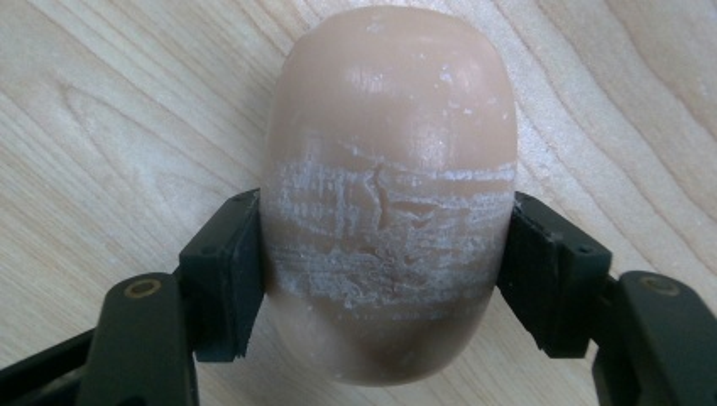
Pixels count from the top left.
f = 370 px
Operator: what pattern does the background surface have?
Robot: light wood grain
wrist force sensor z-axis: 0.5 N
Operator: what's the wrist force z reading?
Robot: 0.5 N
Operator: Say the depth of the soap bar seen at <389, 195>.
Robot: 6.2 cm
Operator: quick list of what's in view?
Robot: tan rounded bar, black gripper jaws, wooden surface
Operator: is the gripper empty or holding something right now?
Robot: It's holding something between its two jaws.
